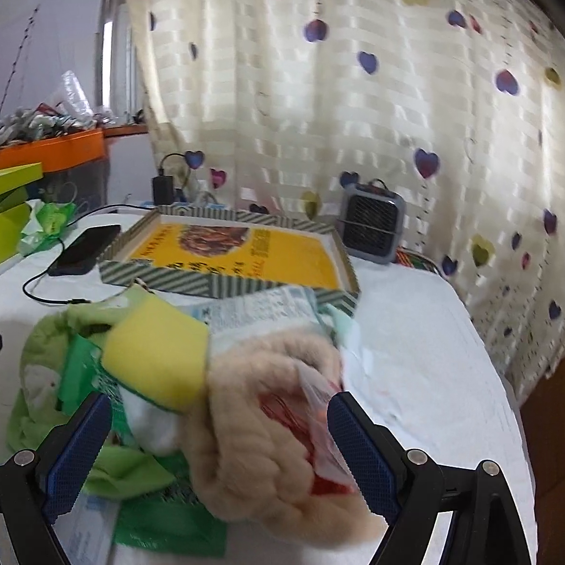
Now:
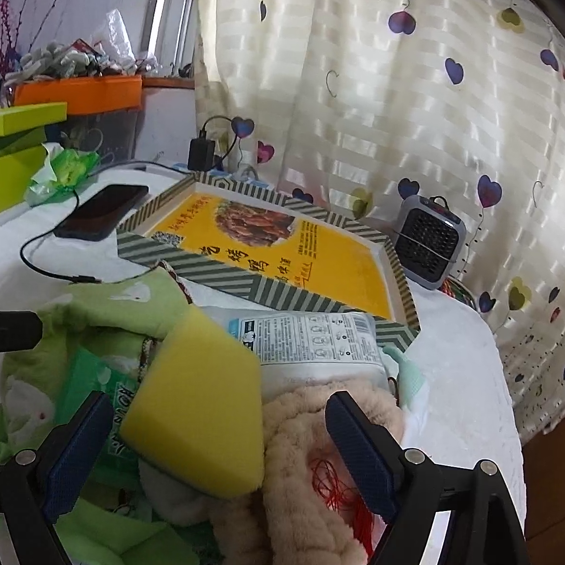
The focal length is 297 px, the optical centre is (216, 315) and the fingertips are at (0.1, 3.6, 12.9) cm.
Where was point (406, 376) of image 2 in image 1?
[338, 323]
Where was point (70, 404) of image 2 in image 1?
[71, 375]
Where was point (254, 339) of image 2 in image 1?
[210, 319]
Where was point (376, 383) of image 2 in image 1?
[308, 331]
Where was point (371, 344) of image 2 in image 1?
[304, 305]
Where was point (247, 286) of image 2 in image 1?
[205, 285]
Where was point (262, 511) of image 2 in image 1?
[211, 420]
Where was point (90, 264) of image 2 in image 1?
[81, 291]
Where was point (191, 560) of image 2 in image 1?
[169, 477]
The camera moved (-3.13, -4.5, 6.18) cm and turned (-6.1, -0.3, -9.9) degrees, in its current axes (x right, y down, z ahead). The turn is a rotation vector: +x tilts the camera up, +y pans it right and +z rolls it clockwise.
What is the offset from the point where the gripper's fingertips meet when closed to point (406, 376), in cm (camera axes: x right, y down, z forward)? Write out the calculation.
Same point in image 1: (338, 323)
Lens distortion: too large to triangulate
Depth by eye ≈ 17.6 cm
Right of the camera ≈ 13.5 cm
Down from the camera ≈ 4.4 cm
Offset = (right, down, depth) - fingertips = (13.5, 4.4, 17.6) - (0.1, 3.6, 12.9) = (13.4, 0.8, 4.7) cm
Is that point where the fingertips would close? no
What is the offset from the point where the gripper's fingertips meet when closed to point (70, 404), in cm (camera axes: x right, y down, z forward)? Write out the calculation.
Same point in image 1: (71, 375)
Lens distortion: too large to triangulate
Depth by eye ≈ 13.2 cm
Right of the camera ≈ -7.4 cm
Down from the camera ≈ 4.5 cm
Offset = (right, down, depth) - fingertips = (-7.4, 4.5, 13.2) - (0.1, 3.6, 12.9) = (-7.5, 0.9, 0.3) cm
Is that point where the fingertips would close? no
